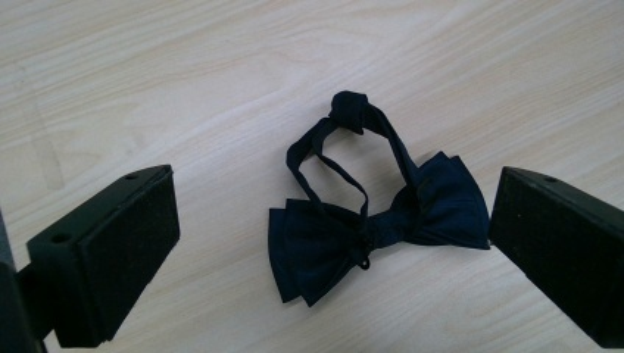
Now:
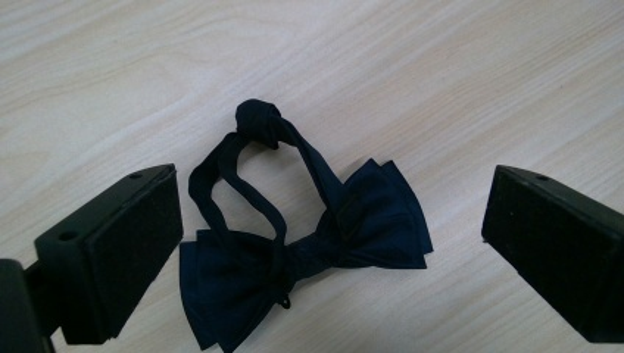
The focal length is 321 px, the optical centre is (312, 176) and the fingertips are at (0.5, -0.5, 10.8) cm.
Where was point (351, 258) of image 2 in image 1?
[422, 233]
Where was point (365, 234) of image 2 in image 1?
[435, 214]
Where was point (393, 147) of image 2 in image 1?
[459, 145]
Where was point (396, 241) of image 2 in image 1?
[462, 223]
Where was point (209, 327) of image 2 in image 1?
[294, 281]
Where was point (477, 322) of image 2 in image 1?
[535, 309]
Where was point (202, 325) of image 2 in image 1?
[287, 280]
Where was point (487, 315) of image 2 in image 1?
[544, 304]
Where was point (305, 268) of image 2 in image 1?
[382, 237]
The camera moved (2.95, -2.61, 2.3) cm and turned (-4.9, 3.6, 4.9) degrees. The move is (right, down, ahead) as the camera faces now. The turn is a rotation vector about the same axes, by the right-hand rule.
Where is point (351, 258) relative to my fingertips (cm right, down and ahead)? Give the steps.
Match in image 1: (422, 233)
Lens distortion: small
Without the rotation = (422, 233) rotated by (4.9, -3.6, -4.9) degrees = (402, 196)
Disparity in y = 196 - 258 = -62 px
Pixels from centre = 196 - 176 = 20 px
Depth = (focal length * move down - pixels from centre * move ahead) / disparity = (321 * (-2.61) - 20 * 2.3) / (-62) = (-837.81 - 46) / (-62) = -883.81 / (-62) = 14.3 cm
Right of the camera = (x - centre x) * depth / focal length = (351 - 312) * 14.3 / 321 = 1.7 cm
Down from the camera = (y - centre y) * depth / focal length = (258 - 176) * 14.3 / 321 = 3.7 cm
Offset = (right, down, depth) - fingertips = (1.7, 3.7, 14.3) - (0.5, -0.5, 10.8) = (1.2, 4.2, 3.5) cm
Between the fingers? no
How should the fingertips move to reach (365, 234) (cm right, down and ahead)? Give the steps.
Match in image 1: (435, 214)
Lens distortion: small
Without the rotation = (435, 214) rotated by (4.9, -3.6, -4.9) degrees = (413, 176)
Disparity in y = 176 - 234 = -58 px
Pixels from centre = 176 - 176 = 0 px
Depth = (focal length * move down - pixels from centre * move ahead) / disparity = (321 * (-2.61) - 0 * 2.3) / (-58) = (-837.81 - 0) / (-58) = -837.81 / (-58) = 14.4 cm
Right of the camera = (x - centre x) * depth / focal length = (365 - 312) * 14.4 / 321 = 2.4 cm
Down from the camera = (y - centre y) * depth / focal length = (234 - 176) * 14.4 / 321 = 2.6 cm
Offset = (right, down, depth) - fingertips = (2.4, 2.6, 14.4) - (0.5, -0.5, 10.8) = (1.9, 3.1, 3.6) cm
Between the fingers? no
